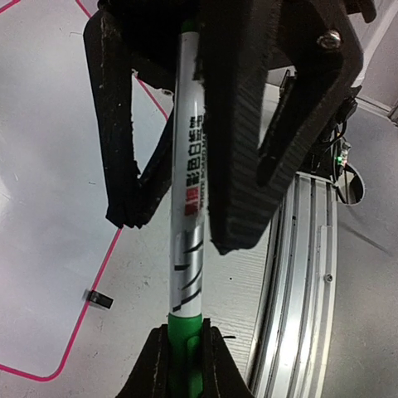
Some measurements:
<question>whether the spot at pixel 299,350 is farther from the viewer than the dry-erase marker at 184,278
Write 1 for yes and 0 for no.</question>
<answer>1</answer>
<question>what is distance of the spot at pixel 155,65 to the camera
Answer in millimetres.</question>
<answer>96 millimetres</answer>
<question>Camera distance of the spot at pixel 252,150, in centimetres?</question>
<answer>6.0 centimetres</answer>
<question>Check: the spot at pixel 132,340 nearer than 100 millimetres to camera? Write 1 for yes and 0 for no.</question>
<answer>0</answer>
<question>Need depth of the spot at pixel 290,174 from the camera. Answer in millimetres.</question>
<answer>72 millimetres</answer>
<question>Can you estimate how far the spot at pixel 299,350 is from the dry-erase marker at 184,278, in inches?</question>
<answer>12.7 inches</answer>
